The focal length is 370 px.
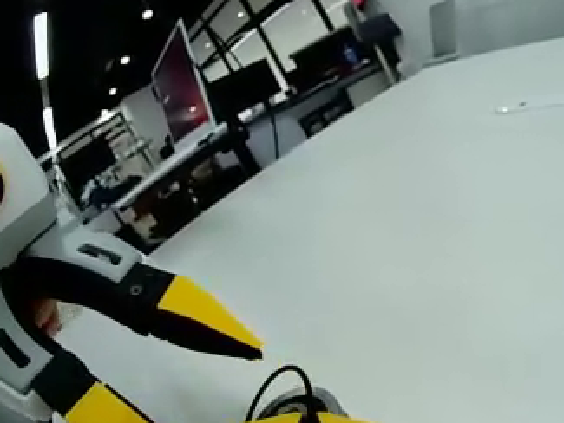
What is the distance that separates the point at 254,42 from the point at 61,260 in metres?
4.850

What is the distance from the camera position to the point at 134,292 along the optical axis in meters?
0.147

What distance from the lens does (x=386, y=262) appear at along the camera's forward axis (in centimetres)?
23.6

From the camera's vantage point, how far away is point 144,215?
4.136 meters

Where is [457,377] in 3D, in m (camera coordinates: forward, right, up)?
(0.130, 0.073, -0.070)

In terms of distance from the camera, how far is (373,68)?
2.387 metres

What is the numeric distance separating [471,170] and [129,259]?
0.275 meters

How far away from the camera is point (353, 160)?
487mm

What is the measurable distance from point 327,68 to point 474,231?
117.99 inches

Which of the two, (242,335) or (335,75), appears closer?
(242,335)

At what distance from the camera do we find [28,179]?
14.5 cm

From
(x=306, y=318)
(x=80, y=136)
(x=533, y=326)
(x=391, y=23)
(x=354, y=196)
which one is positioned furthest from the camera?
(x=80, y=136)

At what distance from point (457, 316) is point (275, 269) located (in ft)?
0.578

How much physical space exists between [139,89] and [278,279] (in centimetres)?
539.3

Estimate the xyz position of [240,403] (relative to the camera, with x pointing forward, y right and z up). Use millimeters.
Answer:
(182, -25, -105)

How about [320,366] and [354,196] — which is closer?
[320,366]

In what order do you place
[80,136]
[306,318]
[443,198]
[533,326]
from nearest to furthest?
1. [533,326]
2. [306,318]
3. [443,198]
4. [80,136]

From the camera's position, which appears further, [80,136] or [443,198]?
[80,136]

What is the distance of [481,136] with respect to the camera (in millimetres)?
346

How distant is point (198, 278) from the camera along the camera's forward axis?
381 mm

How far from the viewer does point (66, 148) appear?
466.6 centimetres

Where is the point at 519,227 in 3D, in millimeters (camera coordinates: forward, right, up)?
(190, 145, -8)

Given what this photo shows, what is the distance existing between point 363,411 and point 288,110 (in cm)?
209.6
